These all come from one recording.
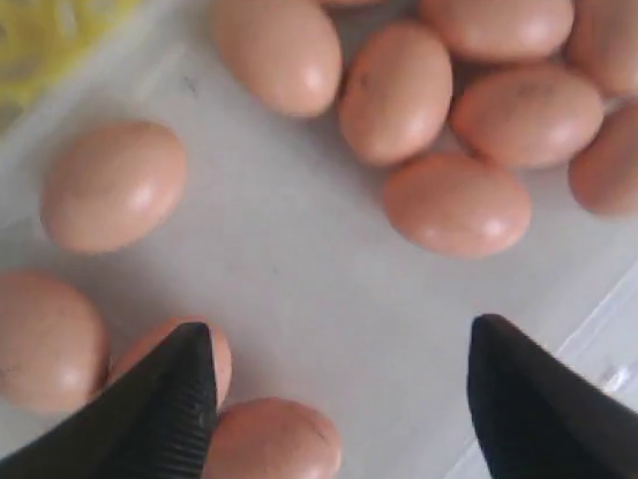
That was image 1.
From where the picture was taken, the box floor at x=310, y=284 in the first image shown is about 25.3 cm away.
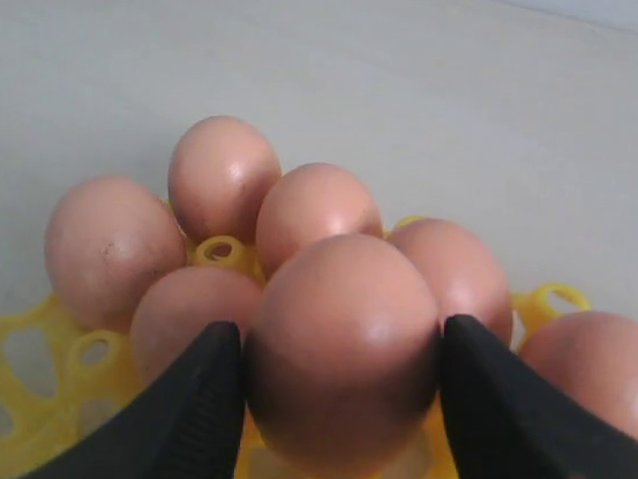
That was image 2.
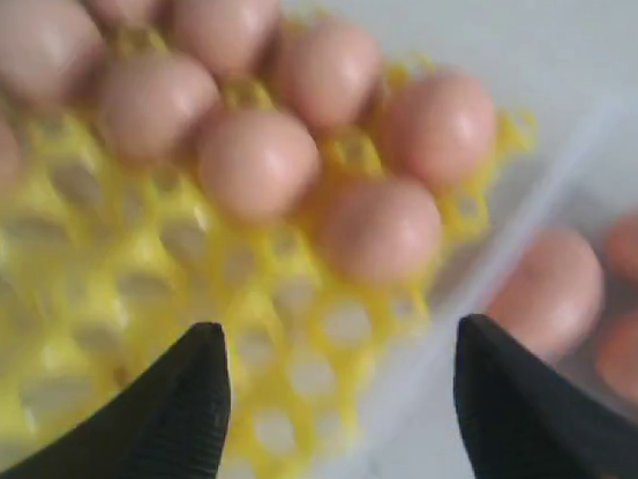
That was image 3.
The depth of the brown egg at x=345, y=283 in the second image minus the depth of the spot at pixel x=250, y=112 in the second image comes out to -21.8 cm.
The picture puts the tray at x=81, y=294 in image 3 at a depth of 18.9 cm.
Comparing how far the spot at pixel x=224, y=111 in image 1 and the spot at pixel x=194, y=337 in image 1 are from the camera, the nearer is the spot at pixel x=194, y=337 in image 1.
